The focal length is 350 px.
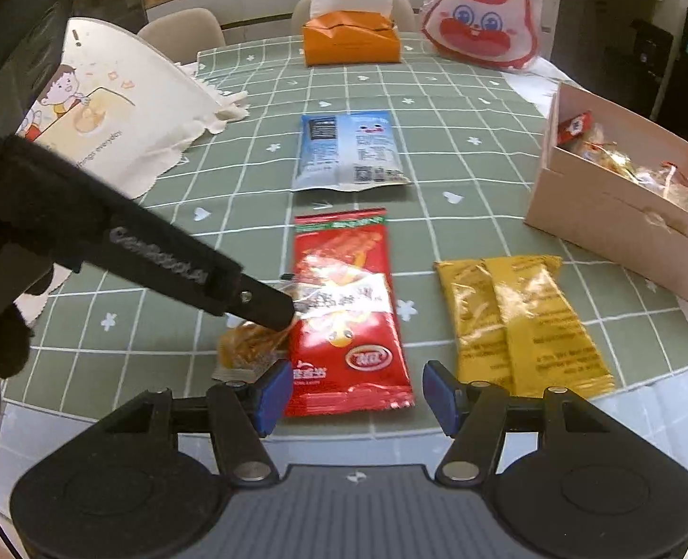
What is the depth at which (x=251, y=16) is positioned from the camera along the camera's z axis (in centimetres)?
104.6

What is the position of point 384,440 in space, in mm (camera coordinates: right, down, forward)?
(18, 76, 153)

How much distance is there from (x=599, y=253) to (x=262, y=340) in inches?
9.39

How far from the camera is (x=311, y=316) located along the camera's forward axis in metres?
0.18

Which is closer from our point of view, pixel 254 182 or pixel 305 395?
pixel 305 395

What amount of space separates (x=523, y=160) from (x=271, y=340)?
11.03 inches

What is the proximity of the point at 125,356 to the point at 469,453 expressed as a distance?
0.675ft

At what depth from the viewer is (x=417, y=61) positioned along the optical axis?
0.49 metres

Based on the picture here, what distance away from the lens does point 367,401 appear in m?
0.15

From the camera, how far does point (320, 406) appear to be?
6.06 inches

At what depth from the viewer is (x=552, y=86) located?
0.44m

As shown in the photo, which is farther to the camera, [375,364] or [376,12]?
[376,12]

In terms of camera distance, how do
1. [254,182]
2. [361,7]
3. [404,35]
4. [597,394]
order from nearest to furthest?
[597,394], [254,182], [361,7], [404,35]

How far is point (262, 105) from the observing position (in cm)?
39.9

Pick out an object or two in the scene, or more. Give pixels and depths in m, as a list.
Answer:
- green grid tablecloth [240,226]: 0.250 m

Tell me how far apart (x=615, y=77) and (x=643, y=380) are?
240.3 cm

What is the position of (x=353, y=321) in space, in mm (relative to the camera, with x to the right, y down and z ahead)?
(4, 21, 177)

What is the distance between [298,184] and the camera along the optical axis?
0.866 feet
